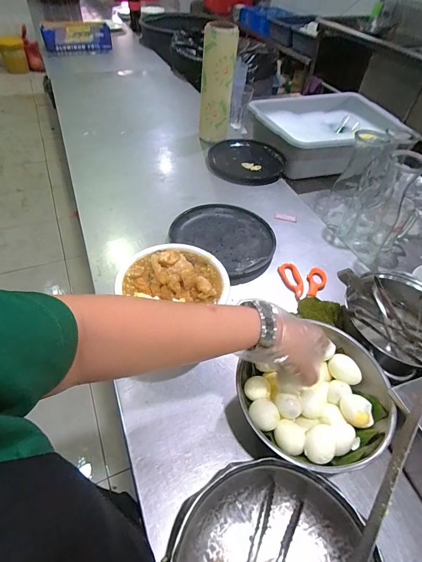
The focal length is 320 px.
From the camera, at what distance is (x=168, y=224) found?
0.800 m

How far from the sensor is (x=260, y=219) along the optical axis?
818mm

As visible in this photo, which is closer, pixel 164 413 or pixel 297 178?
pixel 164 413

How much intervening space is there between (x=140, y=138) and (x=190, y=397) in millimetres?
951

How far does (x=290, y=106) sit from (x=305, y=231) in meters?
0.773

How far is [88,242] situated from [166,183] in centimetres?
31.7

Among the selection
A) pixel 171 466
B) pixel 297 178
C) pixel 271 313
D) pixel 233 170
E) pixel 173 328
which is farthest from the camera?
pixel 297 178

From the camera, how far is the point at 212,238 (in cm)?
79.2

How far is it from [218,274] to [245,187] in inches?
17.96

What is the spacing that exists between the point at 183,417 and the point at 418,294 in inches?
19.37

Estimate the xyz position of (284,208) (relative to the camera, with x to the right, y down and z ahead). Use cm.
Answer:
(20.6, -20.2, 89.2)

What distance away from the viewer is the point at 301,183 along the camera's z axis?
3.743ft

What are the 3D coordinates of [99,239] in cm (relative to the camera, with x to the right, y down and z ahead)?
(-26.8, -10.1, 76.6)

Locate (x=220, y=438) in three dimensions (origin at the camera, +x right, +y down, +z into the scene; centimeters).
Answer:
(1.4, 23.7, 48.1)

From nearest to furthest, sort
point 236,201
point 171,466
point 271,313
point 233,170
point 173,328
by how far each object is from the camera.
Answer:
point 173,328
point 271,313
point 171,466
point 236,201
point 233,170

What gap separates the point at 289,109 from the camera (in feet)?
4.356

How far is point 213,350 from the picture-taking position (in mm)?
364

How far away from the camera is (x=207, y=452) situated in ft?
1.527

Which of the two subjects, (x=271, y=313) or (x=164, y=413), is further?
(x=164, y=413)

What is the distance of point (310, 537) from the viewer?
0.409m

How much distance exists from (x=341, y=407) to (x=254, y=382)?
137 mm

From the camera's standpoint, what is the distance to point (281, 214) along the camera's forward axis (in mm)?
873

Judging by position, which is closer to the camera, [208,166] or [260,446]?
[260,446]
